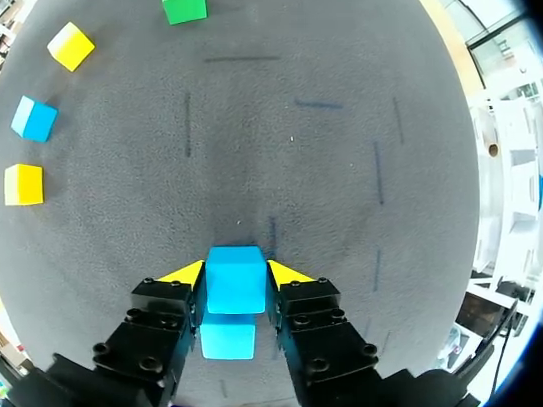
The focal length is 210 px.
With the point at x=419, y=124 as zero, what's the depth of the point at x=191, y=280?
Approx. -2.6 inches

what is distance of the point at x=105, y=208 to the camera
Approx. 4.2 inches

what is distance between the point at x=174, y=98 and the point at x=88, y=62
Approx. 3.9 inches

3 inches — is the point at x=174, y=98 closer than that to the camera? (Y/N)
N

